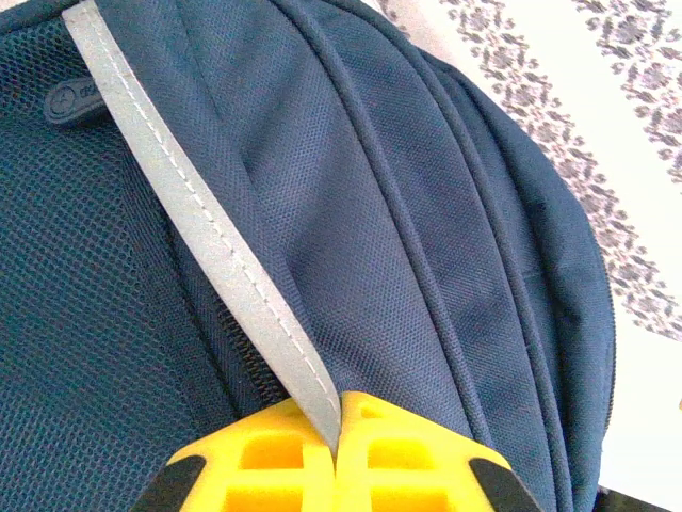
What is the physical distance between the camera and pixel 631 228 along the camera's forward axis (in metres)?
0.571

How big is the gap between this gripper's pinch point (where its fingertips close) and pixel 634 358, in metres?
0.766

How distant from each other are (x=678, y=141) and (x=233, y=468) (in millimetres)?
619

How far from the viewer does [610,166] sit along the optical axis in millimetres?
548

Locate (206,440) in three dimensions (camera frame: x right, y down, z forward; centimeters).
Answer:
(-2.1, 3.0, 6.9)

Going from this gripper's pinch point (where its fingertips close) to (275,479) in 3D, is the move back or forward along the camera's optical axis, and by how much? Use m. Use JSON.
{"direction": "back", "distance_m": 0.034}

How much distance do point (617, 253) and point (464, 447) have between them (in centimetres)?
66.1

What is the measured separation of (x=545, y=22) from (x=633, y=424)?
60.0 centimetres

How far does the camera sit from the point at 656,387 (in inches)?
26.54

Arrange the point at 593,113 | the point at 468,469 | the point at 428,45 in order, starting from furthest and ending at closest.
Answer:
the point at 428,45 → the point at 593,113 → the point at 468,469

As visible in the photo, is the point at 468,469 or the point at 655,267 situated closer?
the point at 468,469

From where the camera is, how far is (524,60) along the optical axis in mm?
548

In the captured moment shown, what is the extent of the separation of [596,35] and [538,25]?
2.69 inches

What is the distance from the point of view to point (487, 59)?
0.579 m

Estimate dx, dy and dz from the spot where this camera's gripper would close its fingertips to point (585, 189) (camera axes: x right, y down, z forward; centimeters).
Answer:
(35.2, -13.3, 49.0)

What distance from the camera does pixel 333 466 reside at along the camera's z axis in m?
0.063

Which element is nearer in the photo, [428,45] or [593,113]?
[593,113]

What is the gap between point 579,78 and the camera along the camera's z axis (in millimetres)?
519

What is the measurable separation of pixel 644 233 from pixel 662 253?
0.118 feet

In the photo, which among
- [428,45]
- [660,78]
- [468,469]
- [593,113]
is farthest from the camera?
[428,45]

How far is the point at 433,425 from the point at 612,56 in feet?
1.897

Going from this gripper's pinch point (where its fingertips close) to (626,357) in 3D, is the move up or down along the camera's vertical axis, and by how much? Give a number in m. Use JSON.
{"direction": "down", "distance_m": 0.127}

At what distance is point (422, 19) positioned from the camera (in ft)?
1.994

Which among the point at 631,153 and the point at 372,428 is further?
the point at 631,153

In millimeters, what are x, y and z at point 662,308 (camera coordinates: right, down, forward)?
(476, 71, 601)

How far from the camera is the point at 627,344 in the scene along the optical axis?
2.186 feet

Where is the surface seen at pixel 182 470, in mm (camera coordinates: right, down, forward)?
(-22, 30, 59)
